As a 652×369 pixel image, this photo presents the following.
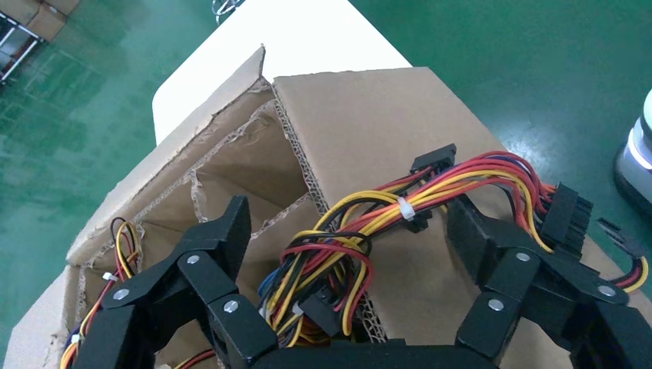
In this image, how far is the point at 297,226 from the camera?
0.204 metres

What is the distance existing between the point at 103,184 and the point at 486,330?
2.946m

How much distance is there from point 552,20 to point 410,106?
1259mm

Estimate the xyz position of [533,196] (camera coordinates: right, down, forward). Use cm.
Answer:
(9.1, 0.3, 14.6)

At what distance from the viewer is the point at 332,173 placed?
18.0 centimetres

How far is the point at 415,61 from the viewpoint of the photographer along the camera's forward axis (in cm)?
134.5

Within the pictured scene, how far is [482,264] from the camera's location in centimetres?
12.2

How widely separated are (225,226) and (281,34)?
72.4 centimetres

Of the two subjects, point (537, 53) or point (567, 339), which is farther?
point (537, 53)

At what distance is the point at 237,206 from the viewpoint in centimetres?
14.6

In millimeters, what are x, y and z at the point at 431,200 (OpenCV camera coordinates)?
(43, 5, 137)

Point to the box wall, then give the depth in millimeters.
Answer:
(369,131), 202 millimeters

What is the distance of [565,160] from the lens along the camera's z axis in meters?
0.948

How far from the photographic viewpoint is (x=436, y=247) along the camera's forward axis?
0.504 feet

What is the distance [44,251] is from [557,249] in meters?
3.270

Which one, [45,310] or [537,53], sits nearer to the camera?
[45,310]

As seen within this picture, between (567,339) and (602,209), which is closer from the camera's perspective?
(567,339)

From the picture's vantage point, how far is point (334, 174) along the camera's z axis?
0.590 feet
